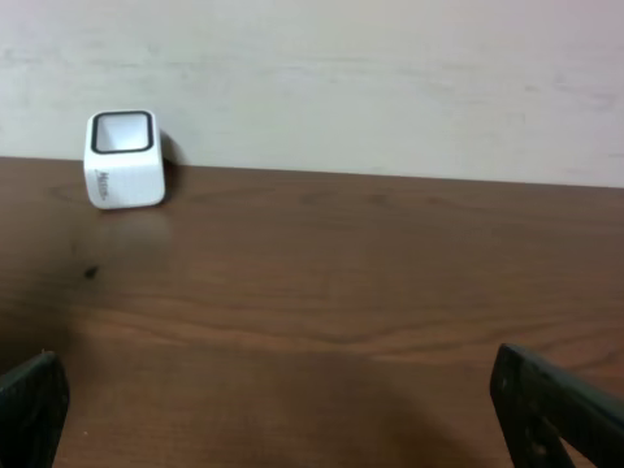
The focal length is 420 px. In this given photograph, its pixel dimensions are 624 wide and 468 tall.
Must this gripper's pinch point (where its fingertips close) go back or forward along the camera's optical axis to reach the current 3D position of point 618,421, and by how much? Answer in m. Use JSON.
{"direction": "back", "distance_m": 0.027}

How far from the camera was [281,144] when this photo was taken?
0.576m

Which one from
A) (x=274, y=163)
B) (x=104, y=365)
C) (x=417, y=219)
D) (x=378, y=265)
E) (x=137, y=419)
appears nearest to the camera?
(x=137, y=419)

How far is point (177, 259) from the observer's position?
1.324 ft

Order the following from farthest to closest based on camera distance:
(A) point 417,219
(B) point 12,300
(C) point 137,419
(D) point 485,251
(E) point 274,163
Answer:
(E) point 274,163 → (A) point 417,219 → (D) point 485,251 → (B) point 12,300 → (C) point 137,419

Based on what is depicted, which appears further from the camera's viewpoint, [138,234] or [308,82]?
[308,82]

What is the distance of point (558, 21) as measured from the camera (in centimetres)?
50.0

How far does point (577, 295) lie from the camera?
0.405 meters

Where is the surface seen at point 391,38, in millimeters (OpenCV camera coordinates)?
(94, -232, 507)

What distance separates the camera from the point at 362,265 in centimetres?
41.7

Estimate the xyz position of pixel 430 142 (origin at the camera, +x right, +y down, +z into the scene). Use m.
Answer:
(0.156, -0.122, 0.575)

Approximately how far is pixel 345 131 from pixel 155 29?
0.888 feet

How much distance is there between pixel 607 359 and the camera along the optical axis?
340mm

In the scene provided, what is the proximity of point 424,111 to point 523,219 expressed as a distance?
0.583ft

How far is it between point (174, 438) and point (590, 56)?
592 millimetres

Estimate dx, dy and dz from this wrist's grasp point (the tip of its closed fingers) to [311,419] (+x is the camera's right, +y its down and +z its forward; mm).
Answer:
(9, 84, 176)

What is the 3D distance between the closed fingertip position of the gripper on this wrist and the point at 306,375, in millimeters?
216

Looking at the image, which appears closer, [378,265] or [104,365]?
[104,365]

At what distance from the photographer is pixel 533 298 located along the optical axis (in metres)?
0.396

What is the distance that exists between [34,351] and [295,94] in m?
0.408

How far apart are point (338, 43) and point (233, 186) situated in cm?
21.7

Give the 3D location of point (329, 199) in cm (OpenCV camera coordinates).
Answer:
(2.1, -4.3, 53.1)

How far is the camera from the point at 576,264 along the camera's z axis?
0.449 m

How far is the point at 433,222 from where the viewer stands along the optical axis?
0.500m

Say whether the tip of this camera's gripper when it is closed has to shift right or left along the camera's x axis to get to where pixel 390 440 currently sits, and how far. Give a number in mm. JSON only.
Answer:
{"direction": "right", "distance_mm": 57}

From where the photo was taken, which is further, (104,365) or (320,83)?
(320,83)

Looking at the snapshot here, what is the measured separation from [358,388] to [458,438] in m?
0.067
